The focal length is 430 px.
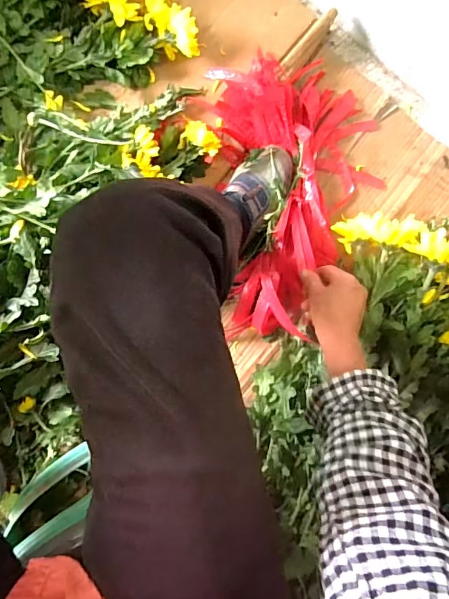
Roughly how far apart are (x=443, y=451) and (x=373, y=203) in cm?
39.4

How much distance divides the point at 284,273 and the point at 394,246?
15.8cm

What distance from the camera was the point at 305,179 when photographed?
0.692 metres

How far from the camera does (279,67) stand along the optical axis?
674mm

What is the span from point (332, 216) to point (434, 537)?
517mm

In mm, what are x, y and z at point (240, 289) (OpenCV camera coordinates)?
(26, -15, 687)

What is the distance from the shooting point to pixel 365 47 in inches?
28.91

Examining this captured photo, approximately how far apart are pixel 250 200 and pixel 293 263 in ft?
0.373

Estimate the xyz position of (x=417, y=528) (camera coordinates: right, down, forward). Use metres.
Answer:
(0.131, 0.156, 0.301)

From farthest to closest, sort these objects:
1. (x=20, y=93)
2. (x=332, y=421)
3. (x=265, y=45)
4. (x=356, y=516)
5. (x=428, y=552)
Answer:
(x=265, y=45) > (x=20, y=93) > (x=332, y=421) > (x=356, y=516) > (x=428, y=552)

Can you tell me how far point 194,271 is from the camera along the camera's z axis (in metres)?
0.255

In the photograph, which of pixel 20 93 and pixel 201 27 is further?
pixel 201 27

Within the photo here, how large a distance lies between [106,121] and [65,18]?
0.163m

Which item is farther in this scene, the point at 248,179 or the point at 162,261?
the point at 248,179

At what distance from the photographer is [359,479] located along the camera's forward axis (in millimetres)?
343

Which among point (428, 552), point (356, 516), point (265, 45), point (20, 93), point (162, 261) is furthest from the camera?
point (265, 45)

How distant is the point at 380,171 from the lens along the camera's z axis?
743 millimetres

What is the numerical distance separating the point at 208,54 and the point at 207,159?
0.189m

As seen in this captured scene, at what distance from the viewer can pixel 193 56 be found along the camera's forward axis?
681 millimetres

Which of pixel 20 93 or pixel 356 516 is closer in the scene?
pixel 356 516

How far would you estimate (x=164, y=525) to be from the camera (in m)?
0.256

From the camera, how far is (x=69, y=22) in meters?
0.647

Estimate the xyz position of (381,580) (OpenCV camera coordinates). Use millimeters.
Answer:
(95, 169, 267)
